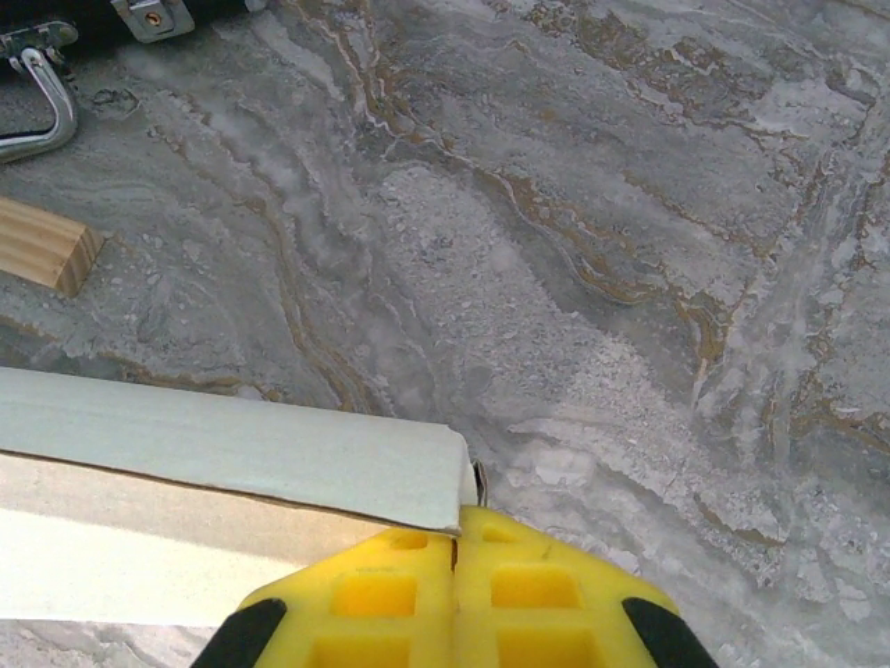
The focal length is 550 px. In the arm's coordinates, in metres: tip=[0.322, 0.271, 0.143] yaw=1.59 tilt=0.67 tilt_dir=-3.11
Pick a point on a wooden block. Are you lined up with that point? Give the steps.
Wooden block: pixel (47, 249)
Going straight down, the gripper lands at: (453, 495)
Gap right in the image ≈ -0.167 m
Gap up in the image ≈ 0.100 m
Image right, in the arm's axes = (cos(yaw), sin(yaw)) = (cos(1.59), sin(1.59)) = (-0.019, 1.000)
Image up, in the arm's axes = (-sin(yaw), cos(yaw)) = (-1.000, -0.019)
Move = gap right × image right + gap up × image up = -0.167 × (-0.019, 1.000) + 0.100 × (-1.000, -0.019) = (-0.097, -0.169) m
New position = tip + move = (0.322, 0.271) + (-0.097, -0.169) = (0.225, 0.102) m
Length of the move = √((-0.097)² + (-0.169)²) = 0.195 m
Lined up (within 0.02 m)? 0.195 ≥ 0.02, so no
